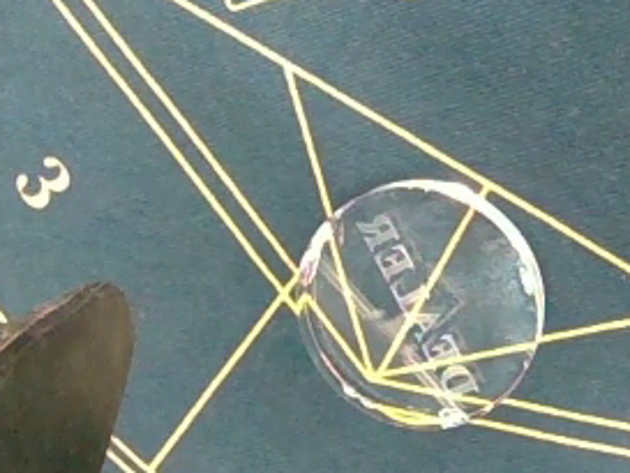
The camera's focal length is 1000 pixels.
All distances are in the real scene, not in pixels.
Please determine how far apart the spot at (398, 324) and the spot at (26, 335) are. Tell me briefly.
Close to 14.7 centimeters.
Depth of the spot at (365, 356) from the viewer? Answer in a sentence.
The spot at (365, 356) sits about 26.3 centimeters away.
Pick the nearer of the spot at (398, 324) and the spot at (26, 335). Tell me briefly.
Looks like the spot at (26, 335).
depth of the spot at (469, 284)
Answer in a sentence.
It's about 25.0 centimeters away.
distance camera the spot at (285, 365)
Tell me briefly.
About 27.9 centimeters from the camera.
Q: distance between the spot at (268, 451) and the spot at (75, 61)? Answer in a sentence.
They're about 12.0 centimeters apart.
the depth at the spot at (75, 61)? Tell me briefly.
Looks like 28.1 centimeters.
